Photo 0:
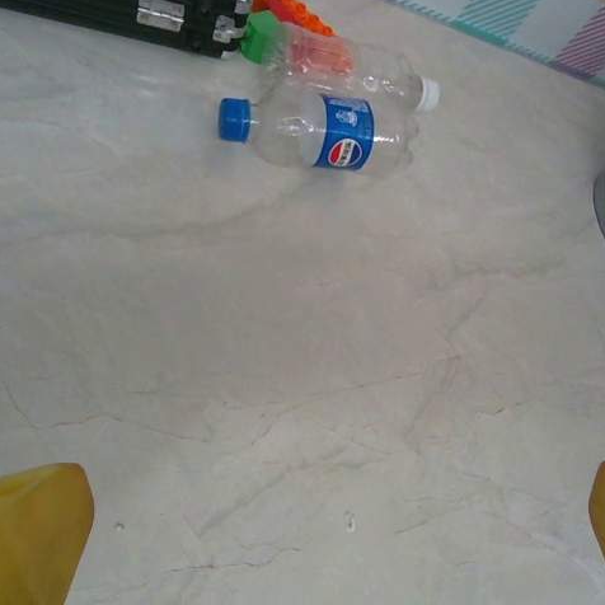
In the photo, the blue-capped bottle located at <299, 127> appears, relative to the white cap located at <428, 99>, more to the left.
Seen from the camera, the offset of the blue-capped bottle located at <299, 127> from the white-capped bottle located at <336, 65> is 1.1 inches left, 2.7 inches down and 1.7 inches back.
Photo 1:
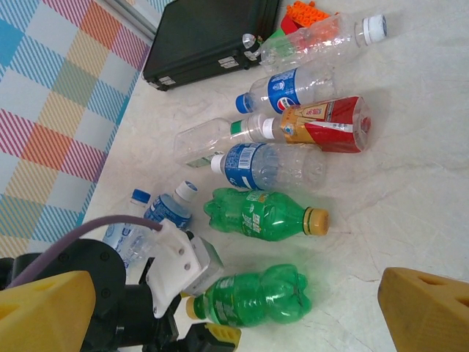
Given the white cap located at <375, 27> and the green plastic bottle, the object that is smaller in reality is the white cap.
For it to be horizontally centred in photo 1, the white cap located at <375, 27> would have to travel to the left.
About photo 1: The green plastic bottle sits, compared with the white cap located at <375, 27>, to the left in the photo.
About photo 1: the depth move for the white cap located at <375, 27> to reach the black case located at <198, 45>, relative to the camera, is farther
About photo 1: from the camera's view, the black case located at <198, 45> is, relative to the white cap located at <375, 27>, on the left.
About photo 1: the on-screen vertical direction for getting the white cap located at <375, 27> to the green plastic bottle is down
